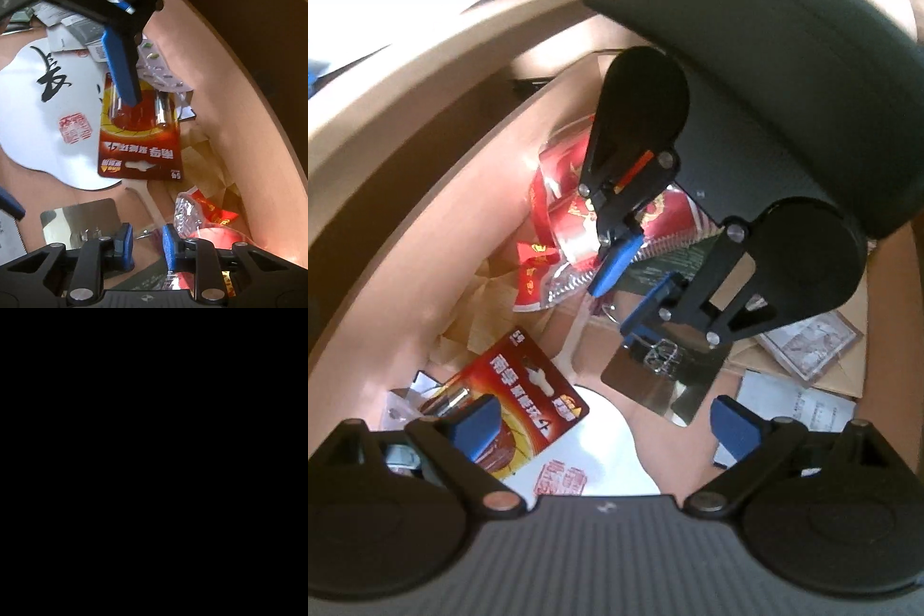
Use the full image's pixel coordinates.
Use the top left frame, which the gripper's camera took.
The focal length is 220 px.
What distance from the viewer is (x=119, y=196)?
0.184m

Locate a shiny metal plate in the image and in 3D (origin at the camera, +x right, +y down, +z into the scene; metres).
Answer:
(77,217), at (-0.060, 0.049, 0.163)

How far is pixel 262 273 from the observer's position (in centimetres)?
6.0

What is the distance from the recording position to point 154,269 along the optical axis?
6.65 inches

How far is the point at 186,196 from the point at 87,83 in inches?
5.87

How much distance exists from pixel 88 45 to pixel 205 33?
0.129m

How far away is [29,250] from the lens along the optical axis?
136mm

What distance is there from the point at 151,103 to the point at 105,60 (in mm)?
70

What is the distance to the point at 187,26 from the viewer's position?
0.219 meters

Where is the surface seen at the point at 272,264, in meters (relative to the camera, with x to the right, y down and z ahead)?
(0.044, 0.039, 0.066)

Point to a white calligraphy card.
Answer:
[32, 112]

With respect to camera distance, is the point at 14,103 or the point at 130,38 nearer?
the point at 130,38

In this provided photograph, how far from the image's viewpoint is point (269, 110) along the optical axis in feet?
0.592

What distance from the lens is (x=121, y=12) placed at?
9.6 cm

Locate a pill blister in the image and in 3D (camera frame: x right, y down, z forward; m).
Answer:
(160,70), at (0.008, -0.098, 0.251)

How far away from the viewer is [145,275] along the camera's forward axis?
0.536 feet

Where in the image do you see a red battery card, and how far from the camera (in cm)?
(139, 145), 20.6 cm

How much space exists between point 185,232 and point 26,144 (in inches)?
5.81

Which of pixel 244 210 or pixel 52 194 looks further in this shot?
pixel 244 210

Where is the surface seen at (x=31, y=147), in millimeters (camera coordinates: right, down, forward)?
(-103, -8, 169)

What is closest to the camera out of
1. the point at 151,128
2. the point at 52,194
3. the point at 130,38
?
the point at 130,38
